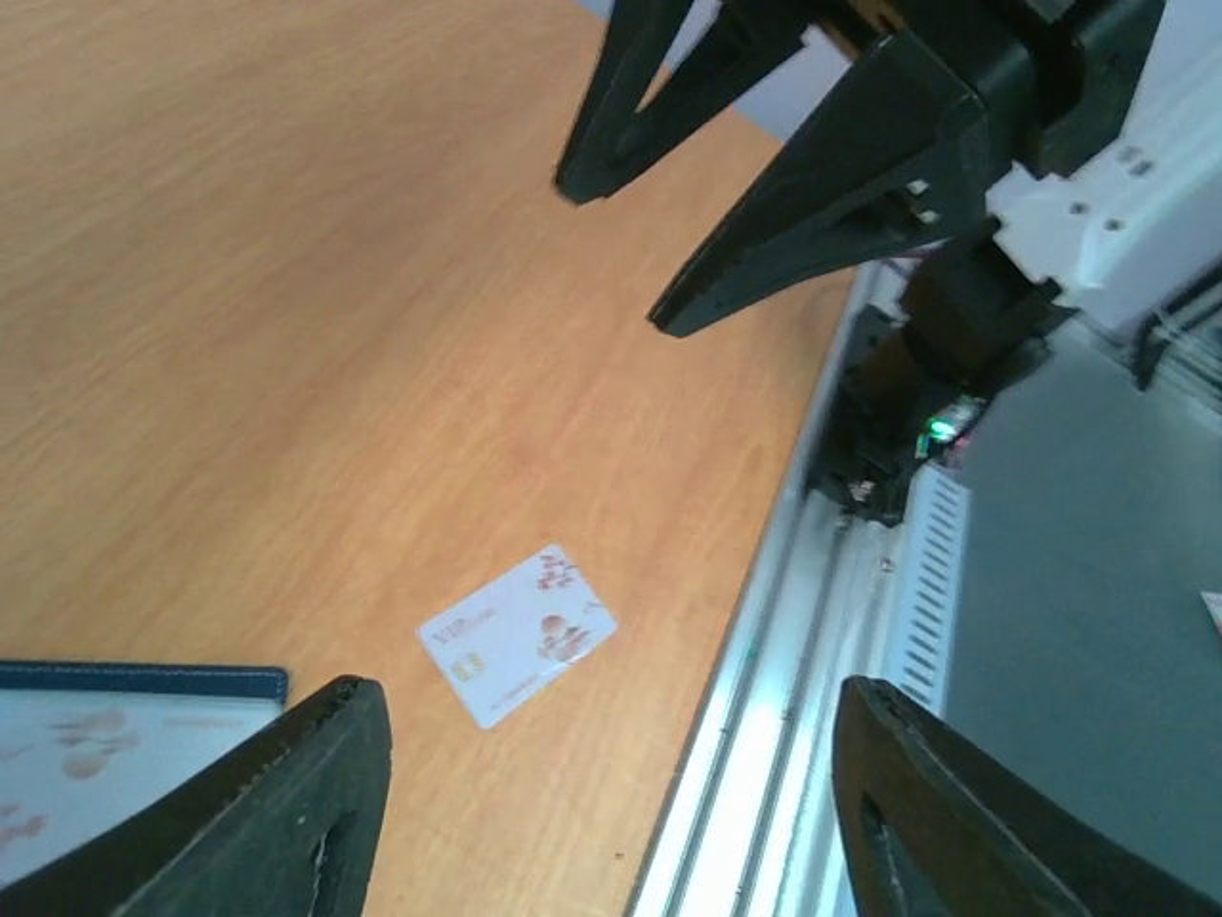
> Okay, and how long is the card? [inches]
3.2
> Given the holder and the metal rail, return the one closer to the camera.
holder
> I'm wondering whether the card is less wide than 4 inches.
Yes.
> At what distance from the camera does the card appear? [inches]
13.6
